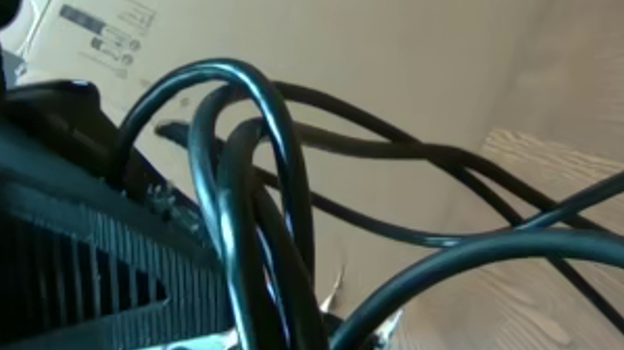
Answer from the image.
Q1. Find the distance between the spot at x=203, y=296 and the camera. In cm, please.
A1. roughly 14.1 cm

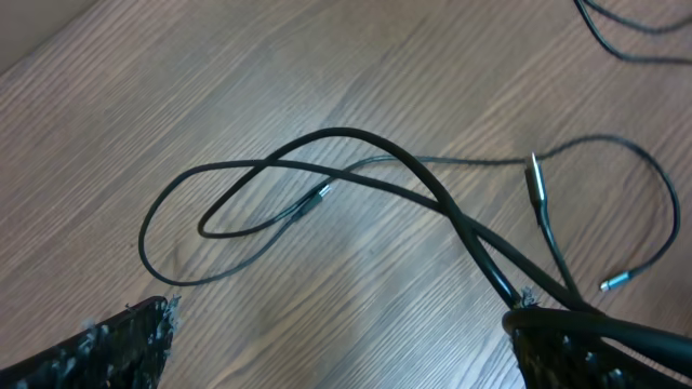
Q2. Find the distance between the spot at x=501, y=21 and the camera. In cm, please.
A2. roughly 40.0 cm

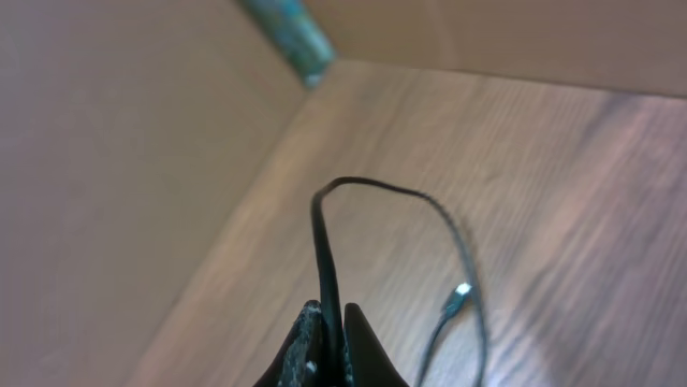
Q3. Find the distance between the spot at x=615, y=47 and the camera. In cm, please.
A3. roughly 28.7 cm

